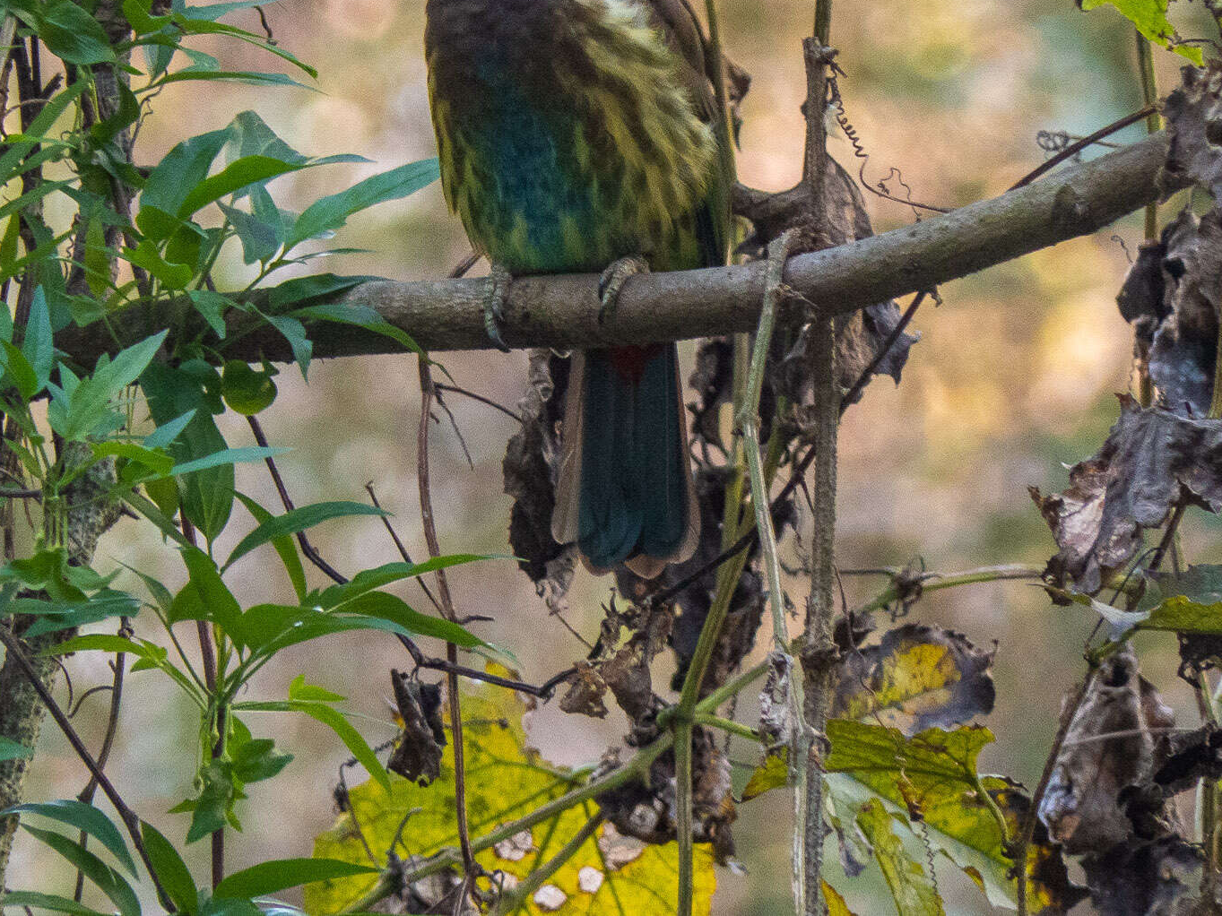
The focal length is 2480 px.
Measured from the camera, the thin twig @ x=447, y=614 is 929 mm away.
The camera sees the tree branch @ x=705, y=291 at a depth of 936 mm.
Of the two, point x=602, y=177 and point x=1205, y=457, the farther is point x=602, y=177.
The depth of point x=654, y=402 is 1302 mm.
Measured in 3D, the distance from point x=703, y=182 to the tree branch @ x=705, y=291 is 331 mm.
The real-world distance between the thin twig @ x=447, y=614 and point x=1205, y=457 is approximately 275 mm.
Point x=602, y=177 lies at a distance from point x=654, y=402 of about 137 mm.
